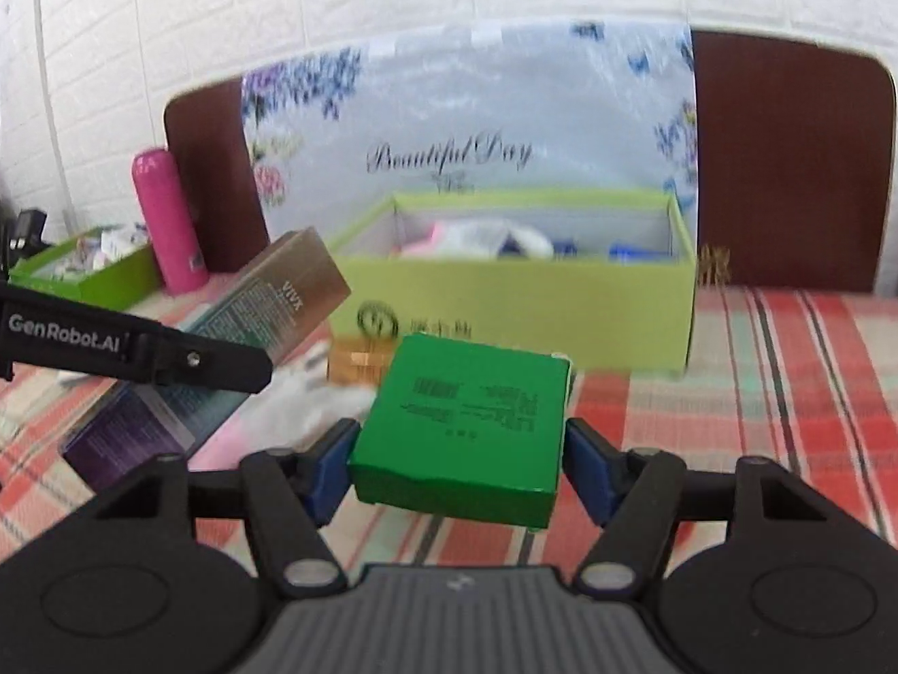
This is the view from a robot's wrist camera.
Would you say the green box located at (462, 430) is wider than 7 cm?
No.

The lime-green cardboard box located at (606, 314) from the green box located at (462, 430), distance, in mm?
~218 mm

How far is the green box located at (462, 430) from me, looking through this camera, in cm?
It's 13.3 cm away.

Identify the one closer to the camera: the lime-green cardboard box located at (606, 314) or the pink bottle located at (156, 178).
The lime-green cardboard box is nearer.

